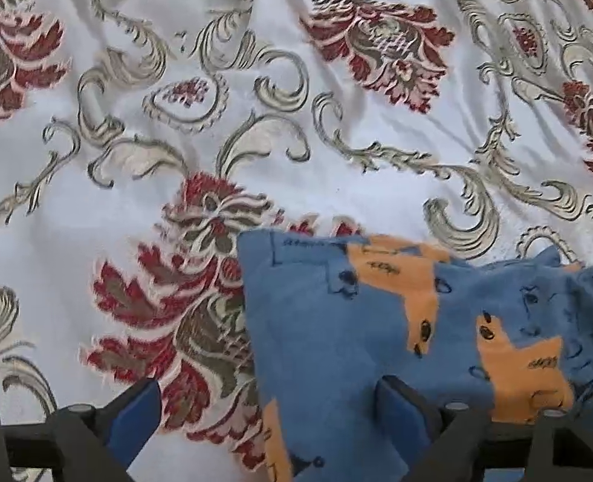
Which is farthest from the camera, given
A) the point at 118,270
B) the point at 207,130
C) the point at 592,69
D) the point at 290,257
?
the point at 592,69

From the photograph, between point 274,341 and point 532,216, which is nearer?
point 274,341

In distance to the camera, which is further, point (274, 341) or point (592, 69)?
point (592, 69)

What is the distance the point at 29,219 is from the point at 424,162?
0.901ft

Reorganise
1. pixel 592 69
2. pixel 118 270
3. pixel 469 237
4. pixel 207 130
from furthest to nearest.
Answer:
pixel 592 69 > pixel 207 130 > pixel 469 237 > pixel 118 270

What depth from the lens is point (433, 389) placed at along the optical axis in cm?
16.0

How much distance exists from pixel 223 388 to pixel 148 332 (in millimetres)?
48

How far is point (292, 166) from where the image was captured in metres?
0.32

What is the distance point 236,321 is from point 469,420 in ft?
0.49

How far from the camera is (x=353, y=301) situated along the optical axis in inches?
7.07

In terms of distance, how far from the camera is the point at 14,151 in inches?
10.42

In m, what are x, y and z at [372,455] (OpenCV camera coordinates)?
(0.027, 0.074, 0.143)

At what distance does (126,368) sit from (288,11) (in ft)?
1.15

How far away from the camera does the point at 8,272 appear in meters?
0.21

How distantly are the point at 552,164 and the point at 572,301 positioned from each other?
0.655 ft

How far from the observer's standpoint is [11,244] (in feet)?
0.74

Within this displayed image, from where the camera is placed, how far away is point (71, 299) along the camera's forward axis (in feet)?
0.69

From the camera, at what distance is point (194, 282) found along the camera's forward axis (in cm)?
23.5

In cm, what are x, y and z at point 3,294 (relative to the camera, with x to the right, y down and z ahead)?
(-15.8, 2.6, 20.5)

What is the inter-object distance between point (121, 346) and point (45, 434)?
135 mm

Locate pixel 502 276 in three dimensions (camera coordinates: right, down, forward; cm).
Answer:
(10.6, 1.7, 21.3)

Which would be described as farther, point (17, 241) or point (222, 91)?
point (222, 91)

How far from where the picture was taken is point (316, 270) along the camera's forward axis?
7.48 inches
